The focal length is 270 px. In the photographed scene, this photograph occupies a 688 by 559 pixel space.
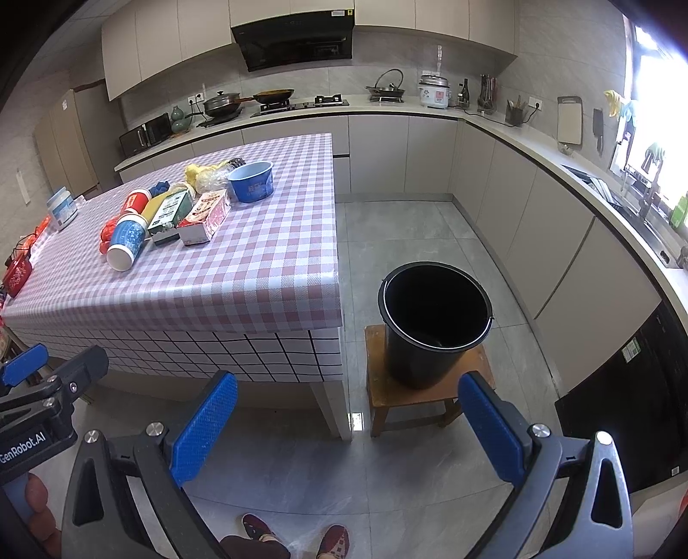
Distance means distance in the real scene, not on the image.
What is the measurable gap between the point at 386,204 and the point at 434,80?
1147mm

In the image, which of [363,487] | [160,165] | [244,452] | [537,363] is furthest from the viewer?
[160,165]

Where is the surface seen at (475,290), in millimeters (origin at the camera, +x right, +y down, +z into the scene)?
(290, -15, 540)

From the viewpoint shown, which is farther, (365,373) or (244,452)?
(365,373)

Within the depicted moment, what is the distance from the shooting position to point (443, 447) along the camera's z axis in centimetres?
88.1

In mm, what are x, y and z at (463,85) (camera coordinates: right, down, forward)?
(1031, -1840, 1567)

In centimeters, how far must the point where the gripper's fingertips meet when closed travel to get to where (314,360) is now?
28.0

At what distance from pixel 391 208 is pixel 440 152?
2.047 ft

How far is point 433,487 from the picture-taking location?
30.49 inches

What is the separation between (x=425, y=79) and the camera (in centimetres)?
141.3

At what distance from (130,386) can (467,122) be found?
8.811ft

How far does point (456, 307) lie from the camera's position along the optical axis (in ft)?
2.009

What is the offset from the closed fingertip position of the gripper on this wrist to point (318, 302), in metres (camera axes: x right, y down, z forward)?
(-0.031, -0.031, 0.161)

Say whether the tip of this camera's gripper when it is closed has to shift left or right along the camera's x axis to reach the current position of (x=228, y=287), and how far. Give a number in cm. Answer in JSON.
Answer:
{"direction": "left", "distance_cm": 13.6}

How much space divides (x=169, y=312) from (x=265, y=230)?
0.176 meters

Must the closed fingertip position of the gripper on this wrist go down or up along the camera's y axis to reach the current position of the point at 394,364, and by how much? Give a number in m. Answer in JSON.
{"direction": "down", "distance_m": 0.122}

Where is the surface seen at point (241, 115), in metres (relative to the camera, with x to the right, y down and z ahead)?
(-0.878, -1.542, 1.717)

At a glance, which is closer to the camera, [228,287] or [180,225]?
[228,287]

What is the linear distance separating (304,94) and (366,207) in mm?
1202

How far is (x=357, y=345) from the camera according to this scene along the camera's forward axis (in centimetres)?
123.1

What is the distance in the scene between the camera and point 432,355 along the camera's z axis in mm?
465

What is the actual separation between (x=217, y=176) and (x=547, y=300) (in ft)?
4.650

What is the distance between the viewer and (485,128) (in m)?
1.269

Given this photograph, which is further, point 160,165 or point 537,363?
point 160,165

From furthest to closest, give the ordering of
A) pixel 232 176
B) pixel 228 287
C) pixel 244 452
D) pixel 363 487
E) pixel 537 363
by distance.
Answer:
pixel 537 363 → pixel 244 452 → pixel 363 487 → pixel 232 176 → pixel 228 287

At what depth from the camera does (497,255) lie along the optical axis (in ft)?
4.920

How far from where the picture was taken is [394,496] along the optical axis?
771 millimetres
